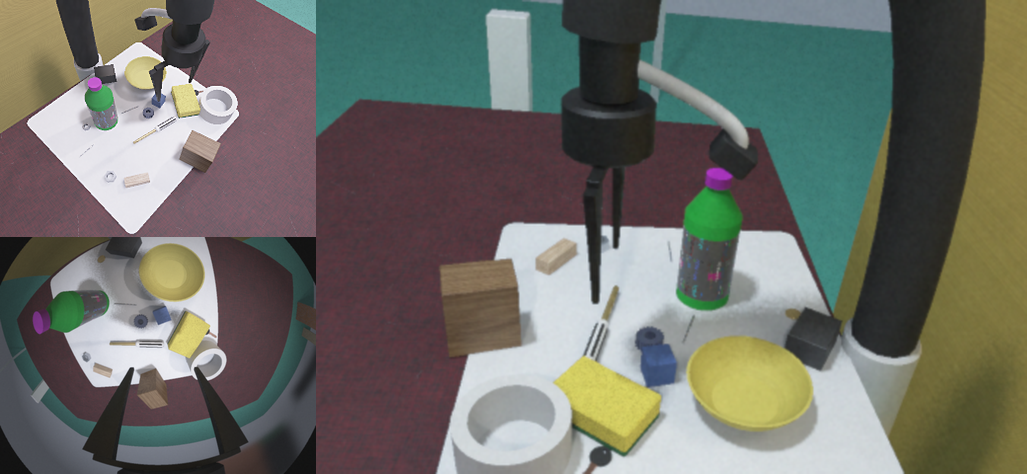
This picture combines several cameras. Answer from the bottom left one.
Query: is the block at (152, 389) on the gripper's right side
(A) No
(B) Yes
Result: (A) No
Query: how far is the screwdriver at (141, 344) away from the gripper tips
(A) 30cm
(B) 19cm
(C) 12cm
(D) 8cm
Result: (C) 12cm
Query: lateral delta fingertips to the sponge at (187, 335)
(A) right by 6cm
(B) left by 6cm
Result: (A) right by 6cm
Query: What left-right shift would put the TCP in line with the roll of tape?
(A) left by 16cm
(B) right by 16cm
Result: (B) right by 16cm
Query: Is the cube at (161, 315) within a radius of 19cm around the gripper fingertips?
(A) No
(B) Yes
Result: (B) Yes
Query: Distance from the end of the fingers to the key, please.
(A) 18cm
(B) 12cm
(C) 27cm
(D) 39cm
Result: (A) 18cm
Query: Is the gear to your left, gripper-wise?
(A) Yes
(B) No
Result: (A) Yes
